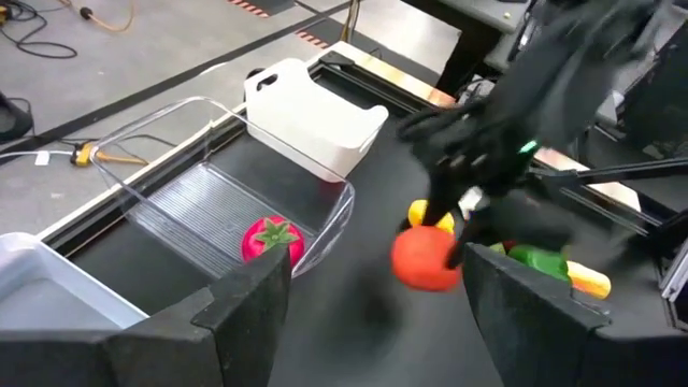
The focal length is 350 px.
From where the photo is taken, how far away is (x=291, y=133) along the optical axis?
49.7cm

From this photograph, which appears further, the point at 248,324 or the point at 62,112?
the point at 62,112

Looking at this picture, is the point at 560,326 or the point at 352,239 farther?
the point at 352,239

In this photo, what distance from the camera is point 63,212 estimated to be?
127.1cm

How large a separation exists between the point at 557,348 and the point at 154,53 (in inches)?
98.78

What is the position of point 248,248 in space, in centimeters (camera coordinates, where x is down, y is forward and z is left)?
(5.4, 36.4, 10.3)

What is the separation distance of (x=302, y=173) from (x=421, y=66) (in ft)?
8.59

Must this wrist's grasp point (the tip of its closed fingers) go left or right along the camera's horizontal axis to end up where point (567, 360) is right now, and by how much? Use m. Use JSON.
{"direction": "right", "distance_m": 0.030}

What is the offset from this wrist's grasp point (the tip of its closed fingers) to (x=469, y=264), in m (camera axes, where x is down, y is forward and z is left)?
(0.001, -0.008, -0.026)

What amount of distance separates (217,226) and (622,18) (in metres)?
0.42

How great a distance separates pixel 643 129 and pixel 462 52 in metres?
1.25

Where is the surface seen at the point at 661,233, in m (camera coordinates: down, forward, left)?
(0.067, 0.628, -0.574)

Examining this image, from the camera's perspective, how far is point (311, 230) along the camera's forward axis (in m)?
0.46

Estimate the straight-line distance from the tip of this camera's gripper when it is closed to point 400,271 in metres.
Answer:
0.26

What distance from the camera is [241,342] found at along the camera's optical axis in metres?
0.07

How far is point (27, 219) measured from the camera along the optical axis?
4.001 ft

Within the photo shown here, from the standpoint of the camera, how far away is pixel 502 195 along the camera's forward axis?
1.009 ft

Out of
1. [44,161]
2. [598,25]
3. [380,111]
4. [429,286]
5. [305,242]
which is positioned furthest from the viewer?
[44,161]

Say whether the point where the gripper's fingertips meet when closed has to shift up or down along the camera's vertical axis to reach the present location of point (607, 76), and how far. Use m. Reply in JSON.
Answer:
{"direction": "up", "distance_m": 0.098}

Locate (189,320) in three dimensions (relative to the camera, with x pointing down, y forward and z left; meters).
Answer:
(0.022, 0.061, 0.028)

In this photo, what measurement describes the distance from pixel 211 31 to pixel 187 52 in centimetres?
34.3

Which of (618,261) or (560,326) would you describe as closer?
(560,326)

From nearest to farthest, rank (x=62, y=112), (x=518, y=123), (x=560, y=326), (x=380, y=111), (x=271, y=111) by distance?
1. (x=560, y=326)
2. (x=518, y=123)
3. (x=271, y=111)
4. (x=380, y=111)
5. (x=62, y=112)

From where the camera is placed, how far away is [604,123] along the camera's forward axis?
2.764 feet

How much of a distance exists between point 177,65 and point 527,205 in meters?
2.27

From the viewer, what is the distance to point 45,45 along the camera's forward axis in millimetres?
1864

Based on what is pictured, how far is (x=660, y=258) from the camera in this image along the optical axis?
0.63 meters
